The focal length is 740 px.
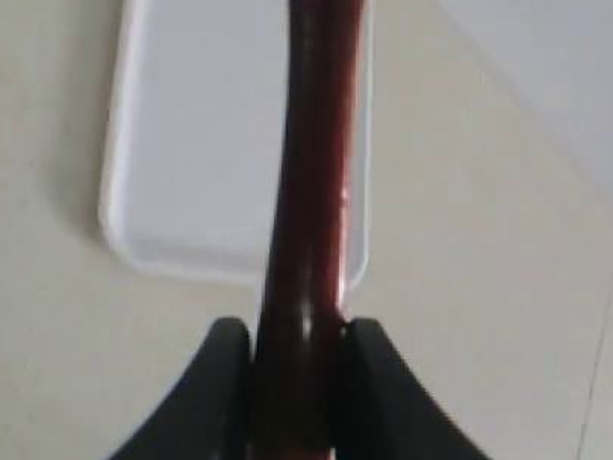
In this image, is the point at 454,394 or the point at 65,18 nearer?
the point at 65,18

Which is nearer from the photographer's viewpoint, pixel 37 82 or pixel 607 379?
pixel 37 82

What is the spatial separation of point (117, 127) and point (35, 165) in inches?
1.92

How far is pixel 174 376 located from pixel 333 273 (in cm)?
33.1

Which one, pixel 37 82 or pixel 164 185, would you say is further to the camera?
pixel 164 185

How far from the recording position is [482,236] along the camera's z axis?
615 millimetres

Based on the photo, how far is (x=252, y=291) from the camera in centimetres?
46.1

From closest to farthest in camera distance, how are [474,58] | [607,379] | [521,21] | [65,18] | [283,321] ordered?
[283,321], [65,18], [521,21], [474,58], [607,379]

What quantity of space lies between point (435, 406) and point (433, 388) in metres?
0.475

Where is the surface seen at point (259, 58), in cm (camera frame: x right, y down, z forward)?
(-3.1, -11.4, 48.8)

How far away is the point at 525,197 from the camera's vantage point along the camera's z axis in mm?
663

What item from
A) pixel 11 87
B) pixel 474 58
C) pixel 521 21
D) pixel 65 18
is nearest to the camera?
pixel 11 87

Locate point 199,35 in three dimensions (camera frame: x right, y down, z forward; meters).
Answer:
(-0.067, -0.122, 0.458)

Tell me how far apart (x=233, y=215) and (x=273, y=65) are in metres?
0.110

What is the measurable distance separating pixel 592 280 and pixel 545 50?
0.227m

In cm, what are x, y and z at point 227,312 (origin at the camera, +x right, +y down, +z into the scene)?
(-4.7, 4.9, 44.8)

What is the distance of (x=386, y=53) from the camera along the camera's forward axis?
57.3cm

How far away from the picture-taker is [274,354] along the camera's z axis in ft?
0.351

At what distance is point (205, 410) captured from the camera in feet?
0.291

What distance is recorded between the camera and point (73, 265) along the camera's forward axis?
390 millimetres

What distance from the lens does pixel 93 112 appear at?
0.407m

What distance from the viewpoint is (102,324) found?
39.6 centimetres

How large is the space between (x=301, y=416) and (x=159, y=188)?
33.3cm
